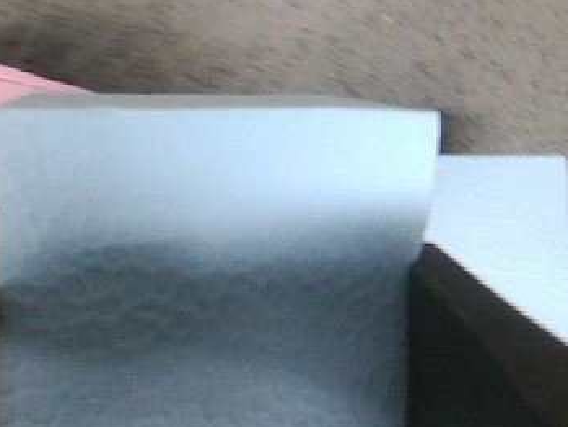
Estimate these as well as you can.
camera to point (176,266) distance pls
In centimeters, please. Round it. Leave out the unit. Answer: 10
Give me the range from the camera to point (155,175). In centimeters, please. Round it. Leave out the unit. Answer: 10
Find the real distance, not the image one, between point (230,202) and point (155,175). In centimeters, please. Round it. Leave out the unit. Answer: 1
Estimate how far from the lens point (270,105) is. In centimeters, please. Round it. Leave out the unit. Answer: 11
